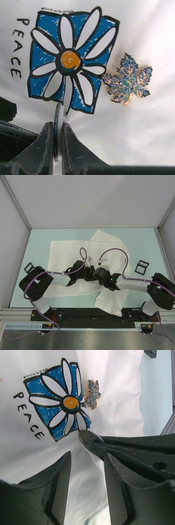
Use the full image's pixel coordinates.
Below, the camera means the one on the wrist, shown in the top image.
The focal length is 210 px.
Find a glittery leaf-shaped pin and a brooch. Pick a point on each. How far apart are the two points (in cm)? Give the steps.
Glittery leaf-shaped pin: at (127, 85), depth ≈ 16.6 cm
Brooch: at (57, 113), depth ≈ 16.1 cm
Gap across the image ≈ 6.0 cm
Depth gap = 16.6 − 16.1 = 0.5 cm
Straight-line distance = √(gap across the image² + depth gap²) = √(6.0² + 0.5²) = 6.0 cm
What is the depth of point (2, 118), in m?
0.151
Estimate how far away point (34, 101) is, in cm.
17.3
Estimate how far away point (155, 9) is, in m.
0.159
